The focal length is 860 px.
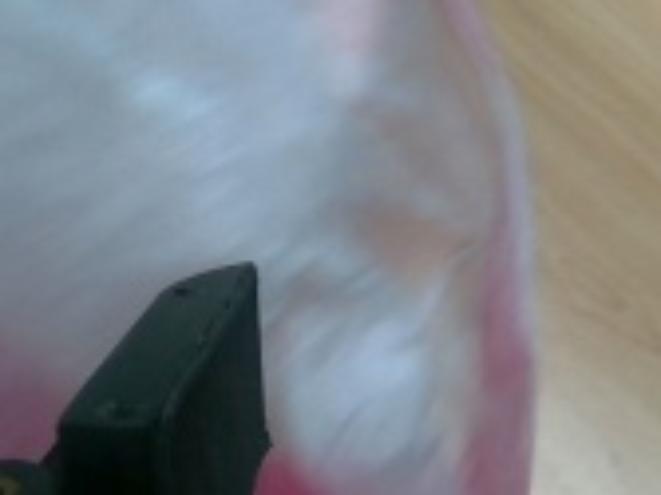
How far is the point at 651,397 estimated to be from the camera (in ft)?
1.156

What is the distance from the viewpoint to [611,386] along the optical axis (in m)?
0.356

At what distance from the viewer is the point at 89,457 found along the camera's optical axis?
0.072 metres

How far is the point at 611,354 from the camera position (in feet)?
1.190

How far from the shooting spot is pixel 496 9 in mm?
447

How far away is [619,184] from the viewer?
39.8cm

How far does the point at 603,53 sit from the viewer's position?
43.0 cm

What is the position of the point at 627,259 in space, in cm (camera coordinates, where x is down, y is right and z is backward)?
(0.5, 13.6, -38.1)

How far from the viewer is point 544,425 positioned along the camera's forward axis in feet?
1.155

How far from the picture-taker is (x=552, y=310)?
0.374 m

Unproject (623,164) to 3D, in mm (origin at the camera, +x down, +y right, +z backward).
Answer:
(-40, 141, -402)
